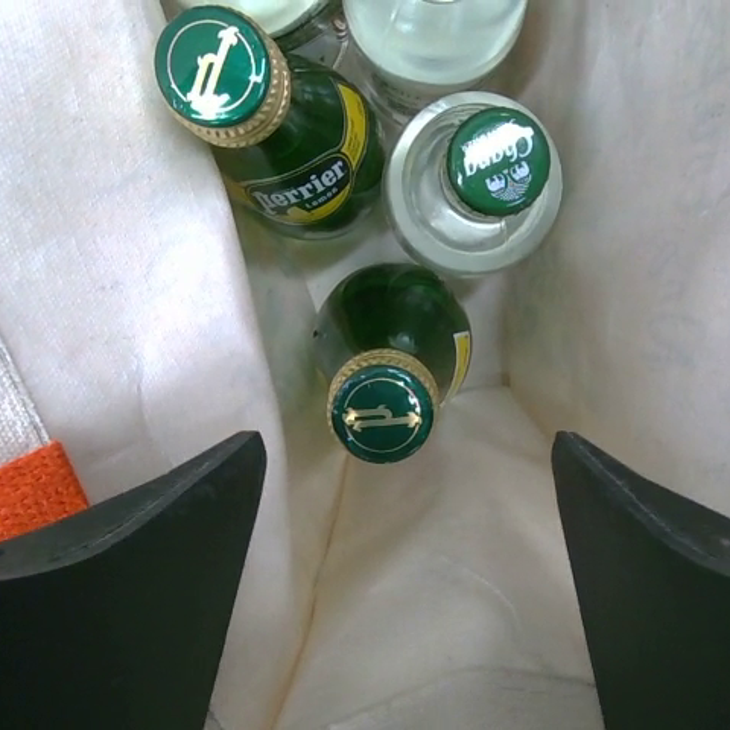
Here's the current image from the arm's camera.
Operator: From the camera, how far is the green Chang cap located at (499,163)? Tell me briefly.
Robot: About 150mm from the camera.
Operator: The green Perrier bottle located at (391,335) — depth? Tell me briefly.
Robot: Approximately 189mm.
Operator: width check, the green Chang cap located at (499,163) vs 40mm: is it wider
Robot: no
